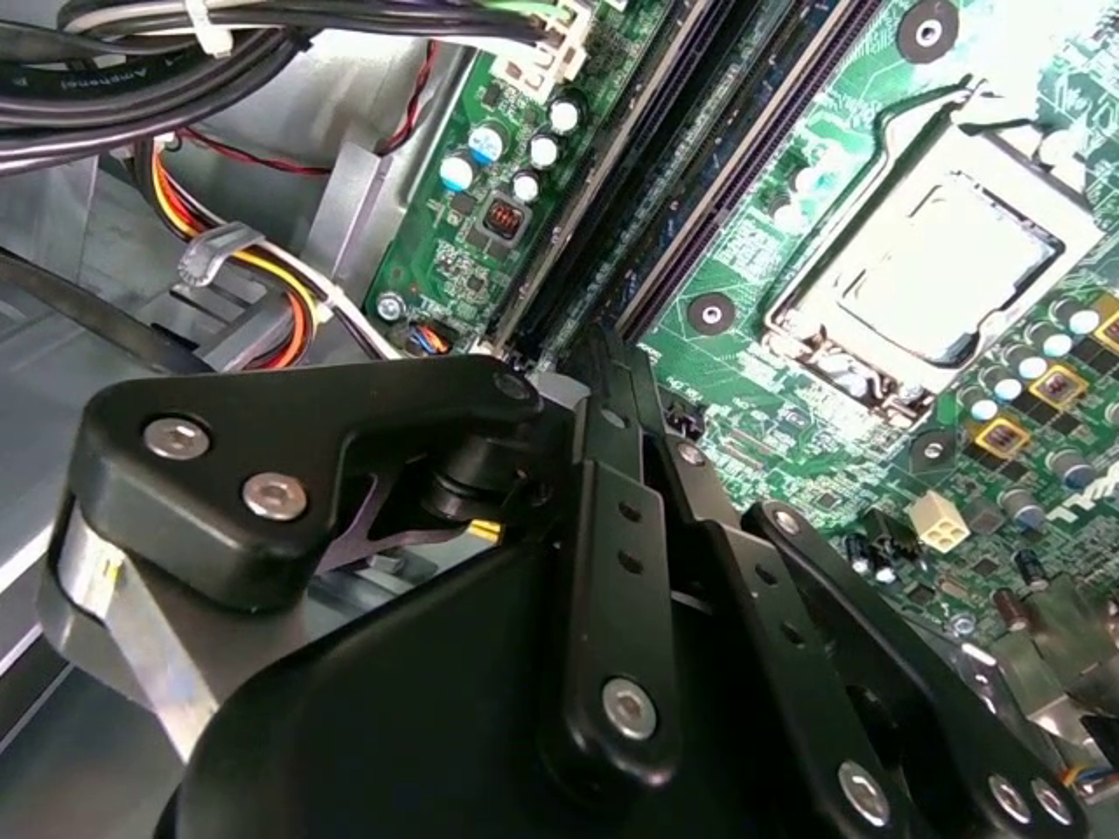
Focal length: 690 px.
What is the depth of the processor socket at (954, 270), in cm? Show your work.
Actual size ≈ 5.2 cm
Edges: (844, 201), (1024, 314)
Size in pixels = √((1024 - 844)² + (314 - 201)²) = 213 px
Distance = focal length · actual size / size in pixels = 690 · 5.2 / 213 = 16.8 cm
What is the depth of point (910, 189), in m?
0.155
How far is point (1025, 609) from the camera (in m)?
0.214
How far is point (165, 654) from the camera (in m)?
0.067
